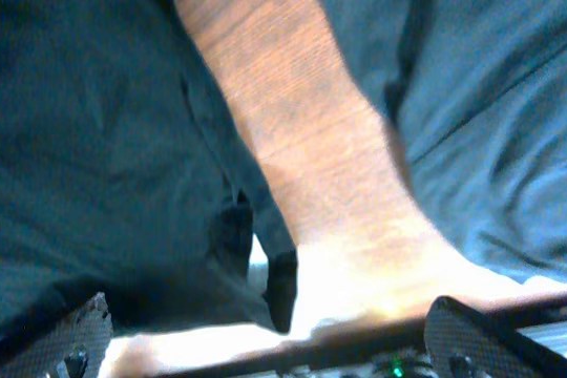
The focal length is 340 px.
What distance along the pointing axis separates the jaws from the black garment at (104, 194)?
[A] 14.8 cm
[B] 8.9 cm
[A] 14.8 cm
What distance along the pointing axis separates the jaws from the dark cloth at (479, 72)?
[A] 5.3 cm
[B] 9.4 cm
[B] 9.4 cm
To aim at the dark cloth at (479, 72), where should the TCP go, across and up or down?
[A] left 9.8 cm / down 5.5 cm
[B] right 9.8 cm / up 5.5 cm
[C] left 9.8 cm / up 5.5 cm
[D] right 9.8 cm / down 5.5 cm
[B] right 9.8 cm / up 5.5 cm
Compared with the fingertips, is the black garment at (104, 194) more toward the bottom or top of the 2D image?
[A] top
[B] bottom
[A] top
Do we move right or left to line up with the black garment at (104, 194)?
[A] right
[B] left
[B] left
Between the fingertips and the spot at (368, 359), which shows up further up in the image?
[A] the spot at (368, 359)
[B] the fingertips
[B] the fingertips
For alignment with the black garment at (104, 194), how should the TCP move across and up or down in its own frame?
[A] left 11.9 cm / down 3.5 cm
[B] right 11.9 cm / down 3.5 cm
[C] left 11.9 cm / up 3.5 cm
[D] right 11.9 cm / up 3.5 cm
[A] left 11.9 cm / down 3.5 cm
